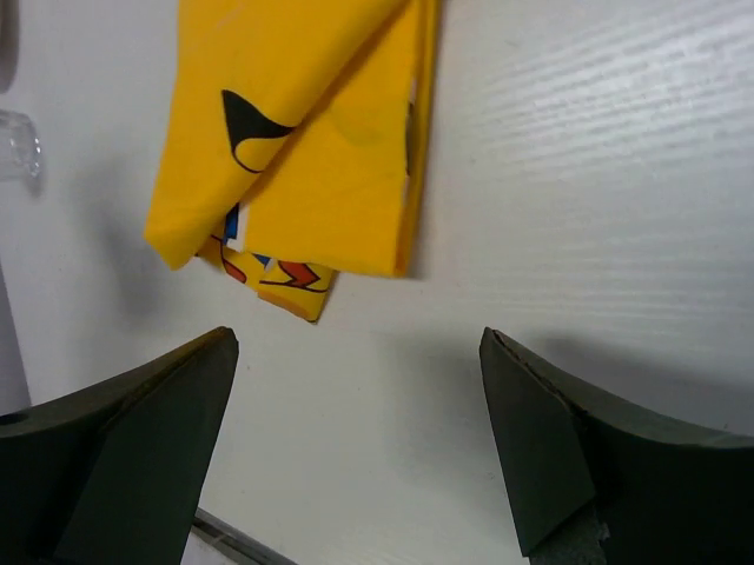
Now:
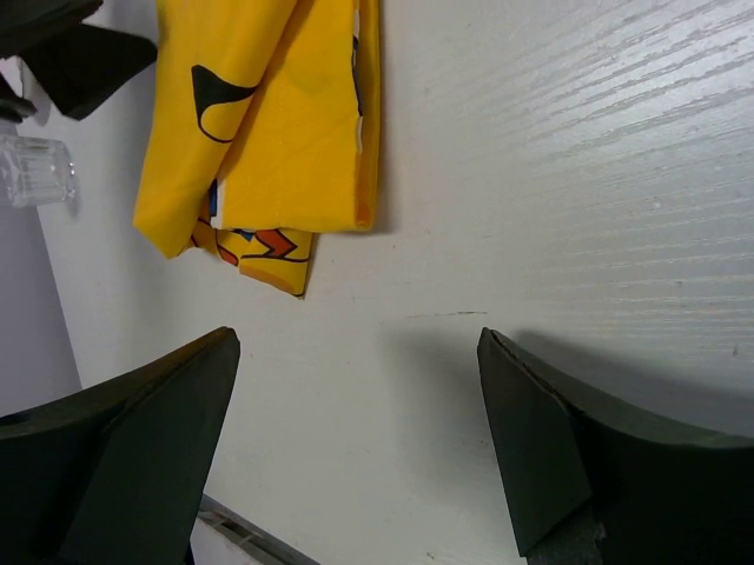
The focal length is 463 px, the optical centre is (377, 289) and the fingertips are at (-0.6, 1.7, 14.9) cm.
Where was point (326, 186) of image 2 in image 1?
[365, 234]
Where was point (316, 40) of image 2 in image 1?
[367, 97]
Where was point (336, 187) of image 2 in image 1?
[376, 237]
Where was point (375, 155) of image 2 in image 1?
[414, 211]
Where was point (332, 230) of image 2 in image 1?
[366, 274]
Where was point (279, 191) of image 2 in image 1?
[313, 229]
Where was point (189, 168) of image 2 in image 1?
[213, 192]
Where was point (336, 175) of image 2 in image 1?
[377, 226]
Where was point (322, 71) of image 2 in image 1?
[371, 127]
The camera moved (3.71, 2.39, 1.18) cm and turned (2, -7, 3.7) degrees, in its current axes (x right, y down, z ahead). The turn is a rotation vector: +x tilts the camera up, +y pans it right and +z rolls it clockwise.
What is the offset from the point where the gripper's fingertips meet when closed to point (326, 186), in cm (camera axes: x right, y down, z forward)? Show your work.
In image 1: (365, 234)
Lens distortion: small
Corrected for the turn = (365, 234) rotated by (-2, 7, -3.7) degrees = (419, 249)
Disparity in x = 419 − 326 = 93 px
Pixels from centre = 419 − 377 = 42 px
Depth = (focal length × move right − pixels from centre × move ahead) ÷ disparity = (463 × 3.71 − 42 × 1.18) ÷ 93 = (1717.73 − 49.56) ÷ 93 = 1668.17 ÷ 93 = 17.9 cm
Right of the camera = (x − centre x) × depth ÷ focal length = (326 − 377) × 17.9 ÷ 463 = -2.0 cm
Down from the camera = (y − centre y) × depth ÷ focal length = (186 − 289) × 17.9 ÷ 463 = -4.0 cm
From the fingertips = (right, down, depth) − fingertips = (-2.0, -4.0, 17.9) − (-0.6, 1.7, 14.9) = (-1.4, -5.7, 3.0) cm
Between the fingers? no
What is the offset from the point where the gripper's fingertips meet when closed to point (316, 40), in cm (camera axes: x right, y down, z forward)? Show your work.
In image 1: (367, 97)
Lens distortion: small
Corrected for the turn = (367, 97) rotated by (-2, 7, -3.7) degrees = (412, 114)
Disparity in x = 412 − 316 = 96 px
Pixels from centre = 412 − 377 = 35 px
Depth = (focal length × move right − pixels from centre × move ahead) ÷ disparity = (463 × 3.71 − 35 × 1.18) ÷ 96 = (1717.73 − 41.3) ÷ 96 = 1676.43 ÷ 96 = 17.5 cm
Right of the camera = (x − centre x) × depth ÷ focal length = (316 − 377) × 17.5 ÷ 463 = -2.3 cm
Down from the camera = (y − centre y) × depth ÷ focal length = (40 − 289) × 17.5 ÷ 463 = -9.4 cm
From the fingertips = (right, down, depth) − fingertips = (-2.3, -9.4, 17.5) − (-0.6, 1.7, 14.9) = (-1.7, -11.1, 2.6) cm
Between the fingers? no
